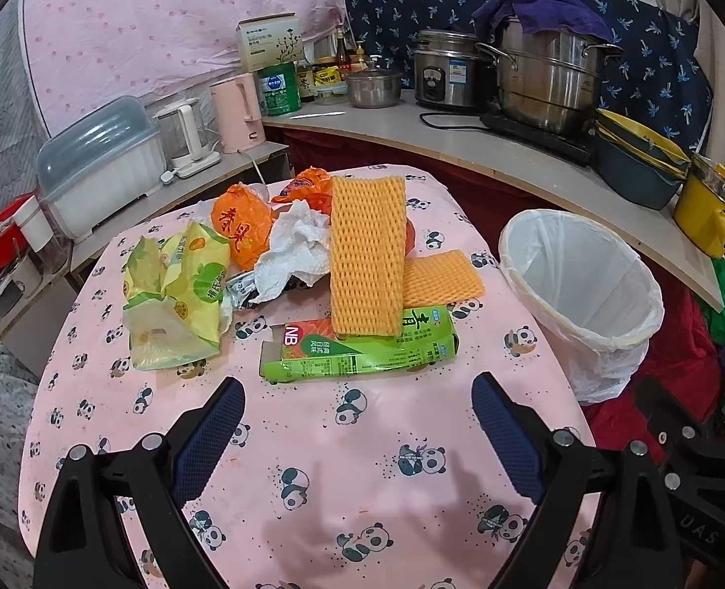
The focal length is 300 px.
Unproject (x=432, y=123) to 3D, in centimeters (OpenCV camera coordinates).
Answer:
(17.7, -42.7, 65.8)

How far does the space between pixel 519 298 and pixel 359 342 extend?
0.572 feet

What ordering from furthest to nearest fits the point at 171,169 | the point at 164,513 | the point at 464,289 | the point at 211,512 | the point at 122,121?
the point at 171,169 → the point at 122,121 → the point at 464,289 → the point at 211,512 → the point at 164,513

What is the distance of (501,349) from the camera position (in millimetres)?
252

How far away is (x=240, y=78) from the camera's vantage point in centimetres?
64.4

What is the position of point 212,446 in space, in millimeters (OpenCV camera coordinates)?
(-48, 49, 80)

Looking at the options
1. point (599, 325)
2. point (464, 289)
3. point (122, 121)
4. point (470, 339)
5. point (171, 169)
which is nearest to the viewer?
point (470, 339)

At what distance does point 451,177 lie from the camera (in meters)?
0.556

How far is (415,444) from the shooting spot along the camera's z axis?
0.676 feet

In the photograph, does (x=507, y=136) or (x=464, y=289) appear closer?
(x=464, y=289)

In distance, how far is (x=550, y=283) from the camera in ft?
1.504

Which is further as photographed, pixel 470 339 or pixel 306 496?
pixel 470 339

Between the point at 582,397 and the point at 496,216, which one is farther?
the point at 496,216

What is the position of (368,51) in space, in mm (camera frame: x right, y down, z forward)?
(33, -1084, 1036)

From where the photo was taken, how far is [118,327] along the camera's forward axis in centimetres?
31.3

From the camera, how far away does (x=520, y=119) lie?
54.8 cm

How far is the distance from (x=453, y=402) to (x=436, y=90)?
0.835 m

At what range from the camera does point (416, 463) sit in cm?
19.4

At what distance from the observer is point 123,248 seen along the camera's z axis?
0.462 m

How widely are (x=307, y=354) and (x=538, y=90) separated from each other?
2.238 feet

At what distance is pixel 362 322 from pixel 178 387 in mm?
195

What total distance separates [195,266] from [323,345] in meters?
0.162

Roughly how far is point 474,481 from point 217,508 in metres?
0.194
